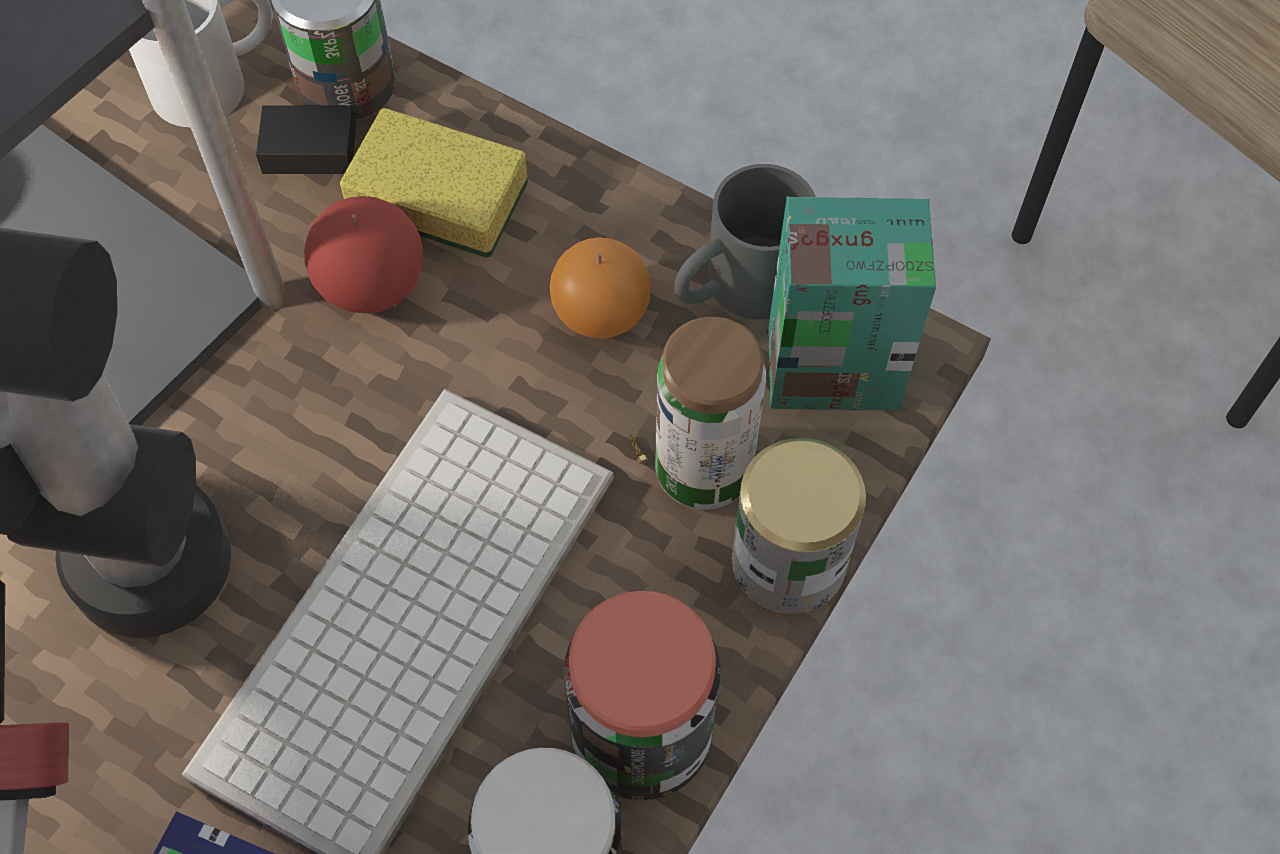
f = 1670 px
From the lens, the jar located at (708, 411) is about 97.3 centimetres away.
From the viewpoint of this photo, the can located at (338, 52) is 116.7 centimetres away.
The range from the camera to the keyboard located at (400, 632) is 103.9 centimetres.
The distance from the camera to the spot at pixel (462, 161) is 118.0 centimetres.
